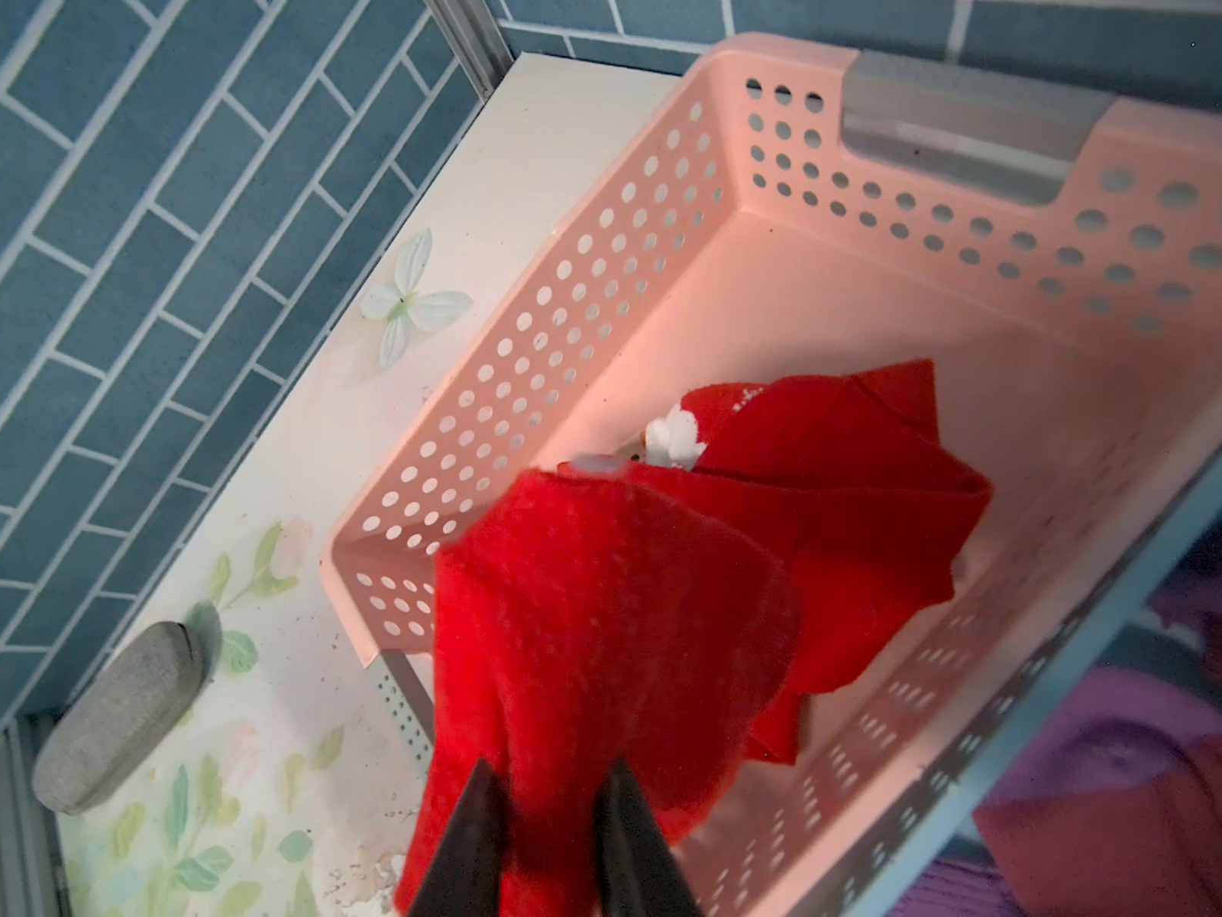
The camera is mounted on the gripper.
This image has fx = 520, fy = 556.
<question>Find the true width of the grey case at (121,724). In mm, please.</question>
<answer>Around 63 mm, I'd say.</answer>
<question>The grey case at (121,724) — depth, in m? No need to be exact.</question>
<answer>About 0.36 m from the camera.</answer>
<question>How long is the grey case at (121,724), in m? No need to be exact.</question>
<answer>around 0.16 m</answer>
